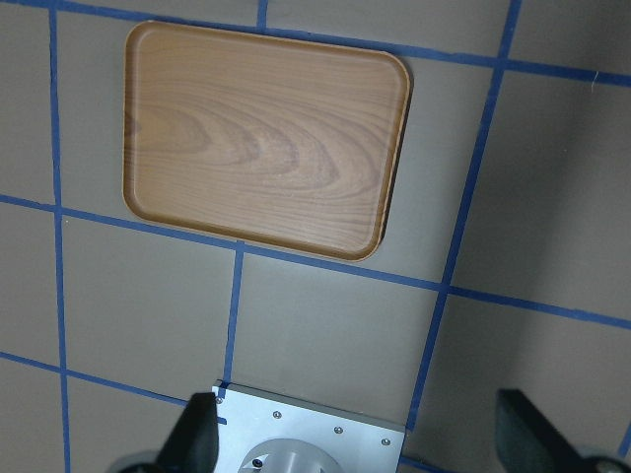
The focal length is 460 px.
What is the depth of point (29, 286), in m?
0.614
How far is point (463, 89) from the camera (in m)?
0.448
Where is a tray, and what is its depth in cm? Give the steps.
Pixel: (263, 138)
Opposite edges: (125, 122), (396, 160)
Apparent span = sqrt((396 - 125)^2 + (160 - 122)^2) = 274 px
Real span ≈ 30.9 cm
Distance = focal length * real span / apparent span = 460 * 30.9 / 274 = 51.9 cm
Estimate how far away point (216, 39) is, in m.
0.476
